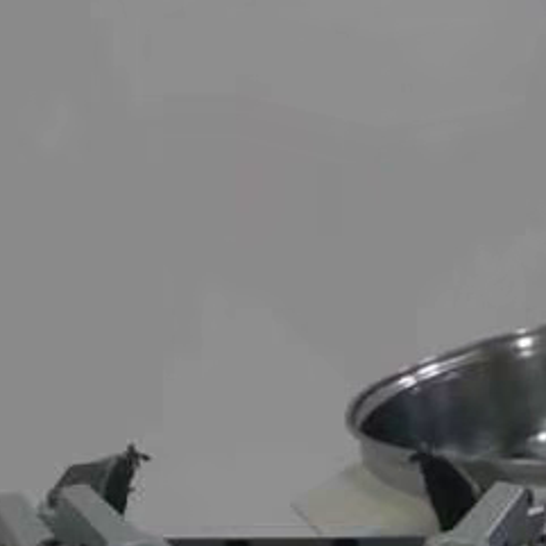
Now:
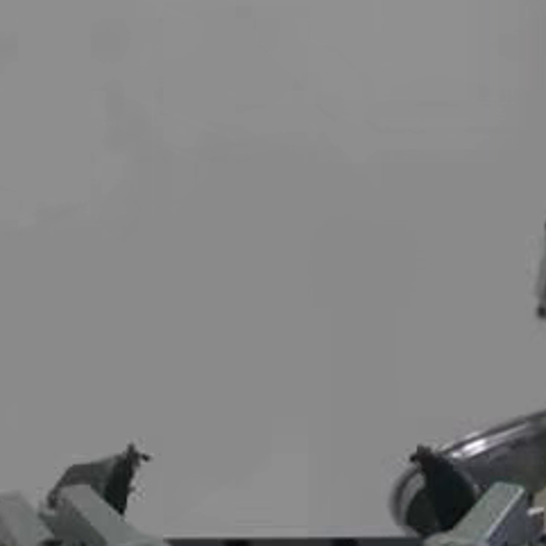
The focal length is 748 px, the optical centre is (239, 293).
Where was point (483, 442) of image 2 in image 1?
[436, 367]
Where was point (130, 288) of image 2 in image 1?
[97, 228]
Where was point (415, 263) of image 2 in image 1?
[376, 204]
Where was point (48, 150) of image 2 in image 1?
[14, 90]
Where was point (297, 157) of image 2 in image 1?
[262, 99]
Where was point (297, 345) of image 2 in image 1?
[262, 284]
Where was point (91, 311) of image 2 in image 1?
[59, 251]
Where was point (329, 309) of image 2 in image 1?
[293, 248]
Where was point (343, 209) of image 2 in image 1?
[306, 151]
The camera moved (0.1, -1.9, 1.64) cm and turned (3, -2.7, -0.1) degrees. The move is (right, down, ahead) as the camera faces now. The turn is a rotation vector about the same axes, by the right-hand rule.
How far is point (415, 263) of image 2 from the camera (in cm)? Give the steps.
Same point in image 1: (376, 204)
Lens distortion: small
Without the rotation = (376, 204) rotated by (-3, 2.7, 0.1) degrees = (412, 243)
Parallax in y = 243 - 263 = -20 px
Pixels from centre = 243 - 293 = -50 px
Depth = (focal length × move down - pixels from centre × move ahead) / parallax = (748 × (-1.9) - (-50) × 1.64) / (-20) = (-1421.2 - (-82)) / (-20) = -1339.2 / (-20) = 67.0 cm
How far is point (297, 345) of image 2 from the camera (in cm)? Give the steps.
Same point in image 1: (262, 284)
Lens distortion: small
Without the rotation = (262, 284) rotated by (-3, 2.7, 0.1) degrees = (297, 323)
Parallax in y = 323 - 345 = -22 px
Pixels from centre = 323 - 293 = 30 px
Depth = (focal length × move down - pixels from centre × move ahead) / parallax = (748 × (-1.9) - 30 × 1.64) / (-22) = (-1421.2 - 49.2) / (-22) = -1470.4 / (-22) = 66.8 cm
